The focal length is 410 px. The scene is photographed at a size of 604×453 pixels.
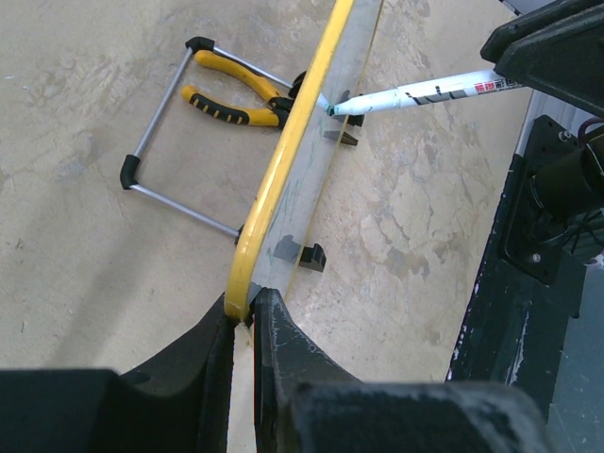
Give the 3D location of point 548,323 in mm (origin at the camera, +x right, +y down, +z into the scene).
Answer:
(246, 97, 420)

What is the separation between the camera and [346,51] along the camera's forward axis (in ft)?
0.50

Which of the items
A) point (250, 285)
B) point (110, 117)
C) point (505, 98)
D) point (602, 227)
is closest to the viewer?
point (250, 285)

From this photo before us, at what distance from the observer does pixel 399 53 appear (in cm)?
44.7

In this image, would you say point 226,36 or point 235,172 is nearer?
point 235,172

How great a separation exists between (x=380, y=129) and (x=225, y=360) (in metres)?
0.36

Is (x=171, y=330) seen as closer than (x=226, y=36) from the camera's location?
Yes

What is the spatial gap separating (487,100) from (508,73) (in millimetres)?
346

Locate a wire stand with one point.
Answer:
(169,142)

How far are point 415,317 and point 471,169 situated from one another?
0.18 metres

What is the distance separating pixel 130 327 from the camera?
27.5cm

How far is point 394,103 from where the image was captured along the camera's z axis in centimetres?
18.3

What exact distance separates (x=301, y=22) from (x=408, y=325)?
309mm

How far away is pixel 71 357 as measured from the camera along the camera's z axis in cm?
25.7

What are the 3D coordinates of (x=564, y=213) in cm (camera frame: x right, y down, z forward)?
(27.3, -1.3, 44.0)

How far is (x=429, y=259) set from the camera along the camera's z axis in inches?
15.44

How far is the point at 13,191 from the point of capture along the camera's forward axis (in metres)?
0.27

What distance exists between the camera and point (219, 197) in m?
0.33
